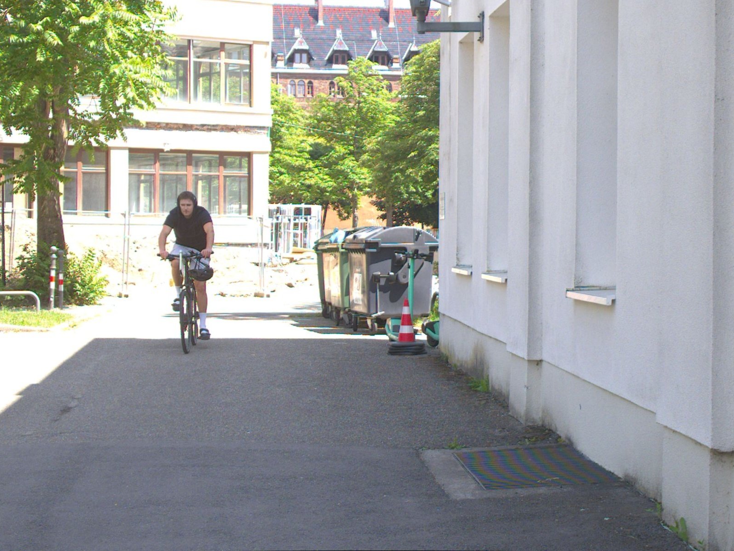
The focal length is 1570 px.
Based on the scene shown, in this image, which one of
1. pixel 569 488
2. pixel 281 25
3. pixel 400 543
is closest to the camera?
pixel 400 543

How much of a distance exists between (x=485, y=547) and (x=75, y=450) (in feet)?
13.3

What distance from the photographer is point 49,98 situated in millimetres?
26106

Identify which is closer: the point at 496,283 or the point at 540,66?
the point at 540,66

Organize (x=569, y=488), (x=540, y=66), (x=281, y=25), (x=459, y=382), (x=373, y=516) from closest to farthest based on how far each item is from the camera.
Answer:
(x=373, y=516)
(x=569, y=488)
(x=540, y=66)
(x=459, y=382)
(x=281, y=25)

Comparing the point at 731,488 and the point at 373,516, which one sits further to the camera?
the point at 373,516

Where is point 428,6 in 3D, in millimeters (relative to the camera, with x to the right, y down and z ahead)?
(540, -2349, 13840)

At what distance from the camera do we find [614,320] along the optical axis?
9.17 m

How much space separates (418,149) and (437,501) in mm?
62404

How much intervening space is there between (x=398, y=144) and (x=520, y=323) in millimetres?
58998

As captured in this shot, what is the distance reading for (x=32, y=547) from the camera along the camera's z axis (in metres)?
7.58

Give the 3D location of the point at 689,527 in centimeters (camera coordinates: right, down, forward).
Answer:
(148, 114, 720)

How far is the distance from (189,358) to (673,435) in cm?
979

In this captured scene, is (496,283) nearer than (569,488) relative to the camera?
No

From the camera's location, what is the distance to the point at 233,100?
59624 millimetres

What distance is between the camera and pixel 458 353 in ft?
54.7

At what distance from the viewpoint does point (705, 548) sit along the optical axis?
6.95 meters

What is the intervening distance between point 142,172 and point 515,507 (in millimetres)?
50416

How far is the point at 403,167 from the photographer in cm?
7073

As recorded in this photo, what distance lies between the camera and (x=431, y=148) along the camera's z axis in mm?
69827

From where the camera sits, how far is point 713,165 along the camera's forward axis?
681cm

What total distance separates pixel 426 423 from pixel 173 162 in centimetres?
4762

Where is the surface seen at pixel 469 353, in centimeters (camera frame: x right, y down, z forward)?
(103, 78, 1585)
